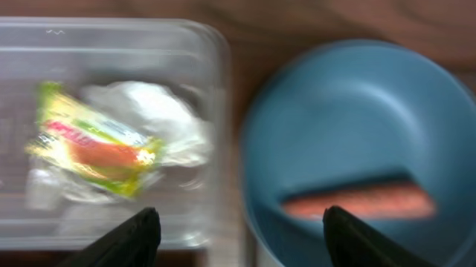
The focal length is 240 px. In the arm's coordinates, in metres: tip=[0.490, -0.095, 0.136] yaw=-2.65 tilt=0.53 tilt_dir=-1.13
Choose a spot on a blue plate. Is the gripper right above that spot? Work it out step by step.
Blue plate: pixel (362, 111)
Where the gripper would land: (234, 178)
Error right in the image ≈ 0.122 m
Error up in the image ≈ 0.066 m
Image right, in the arm's axes = (cos(yaw), sin(yaw)) = (cos(-2.65), sin(-2.65)) = (-0.882, -0.472)
Image up, in the arm's axes = (-sin(yaw), cos(yaw)) = (0.472, -0.882)
Move = error right × image right + error up × image up = 0.122 × (-0.882, -0.472) + 0.066 × (0.472, -0.882) = (-0.076, -0.116) m
Target = tip + move = (0.490, -0.095) + (-0.076, -0.116) = (0.414, -0.211) m
Distance to move = √((-0.076)² + (-0.116)²) = 0.139 m
Lined up (within 0.02 m)? 0.139 ≥ 0.02, so no
